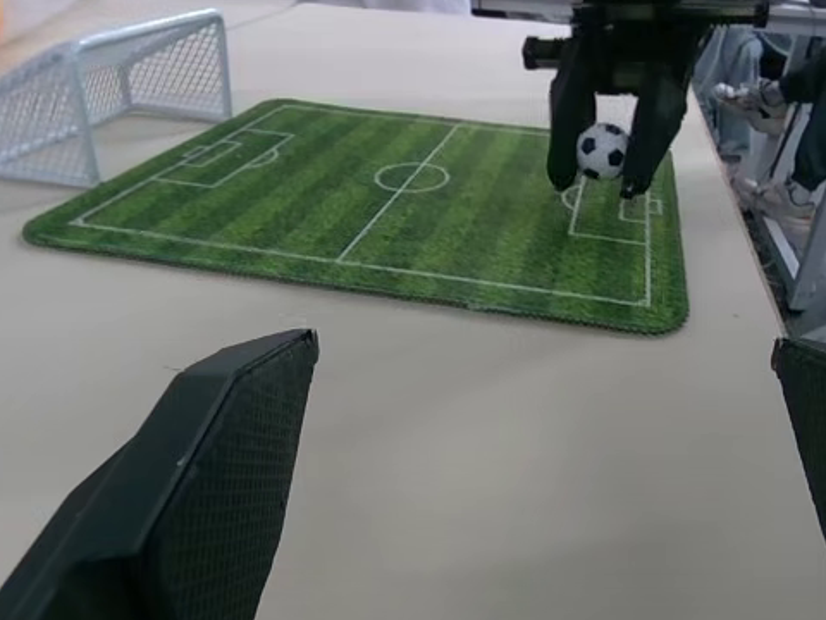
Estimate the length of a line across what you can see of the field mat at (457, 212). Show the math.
Real size ≈ 24.0 cm
Endpoints: (134, 167), (681, 244)
Apparent size = √((681 - 134)² + (244 - 167)²) = 552 px
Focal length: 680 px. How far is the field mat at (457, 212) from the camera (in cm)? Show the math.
Depth = focal length · real size / apparent size = 680 · 24.0 / 552 = 29.6 cm
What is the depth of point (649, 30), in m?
0.274
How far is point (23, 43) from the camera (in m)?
0.501
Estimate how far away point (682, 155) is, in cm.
35.7
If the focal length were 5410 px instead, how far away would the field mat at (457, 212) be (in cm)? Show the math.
Depth = focal length · real size / apparent size = 5410 · 24.0 / 552 = 235.2 cm
